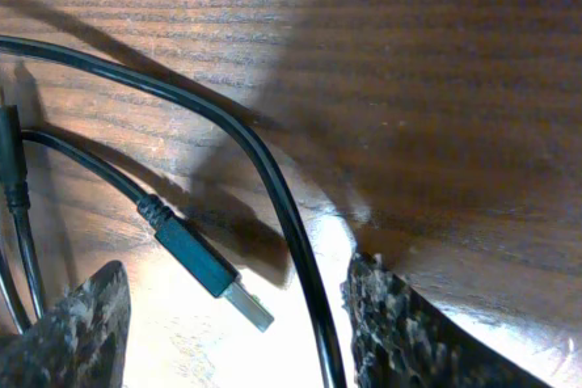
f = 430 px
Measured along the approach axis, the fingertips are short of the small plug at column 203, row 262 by 1 centimeter.
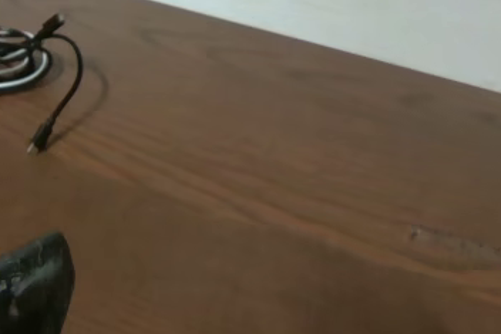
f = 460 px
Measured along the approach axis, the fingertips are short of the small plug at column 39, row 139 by 25 centimeters.
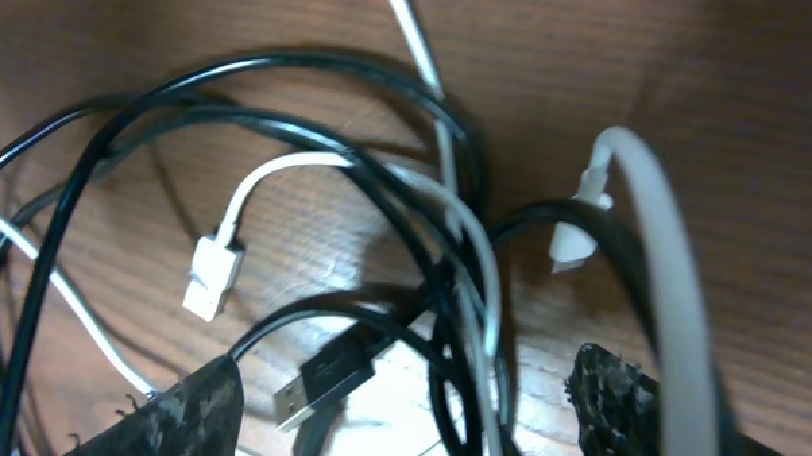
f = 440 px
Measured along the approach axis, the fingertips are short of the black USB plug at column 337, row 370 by 3 centimeters.
